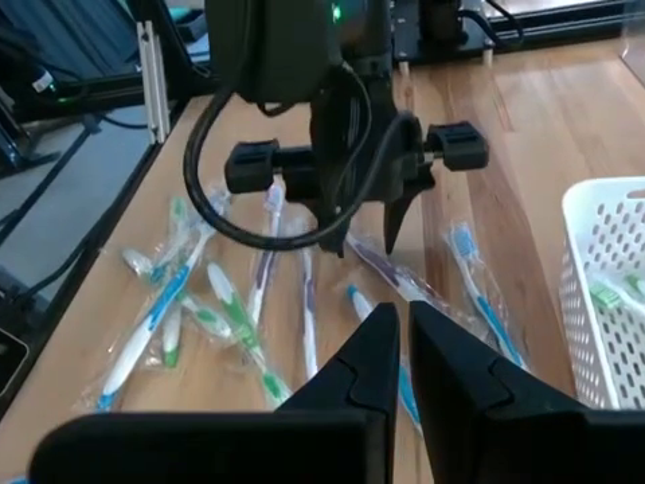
[request] What distance is the spot at (x=527, y=97) from the camera at? Round it.
[reply] 46 centimetres
[request] please estimate depth for the spot at (x=262, y=172)
Round it.
[reply] 30 centimetres
[request] The spot at (x=360, y=339) or the spot at (x=81, y=26), farther from camera?
[reply] the spot at (x=81, y=26)
[request] What's the depth of the spot at (x=599, y=85) in this frame? Round it.
[reply] 45 centimetres
[request] Work out whether the spot at (x=81, y=139) or the spot at (x=284, y=292) is the more distant one.
[reply] the spot at (x=81, y=139)
[request] What is the Euclidean distance between the spot at (x=360, y=339) and the spot at (x=599, y=85)? Round it.
[reply] 51 centimetres
[request] What's the length of the vector from the spot at (x=262, y=172) to the spot at (x=81, y=26)? Round it.
[reply] 298 centimetres
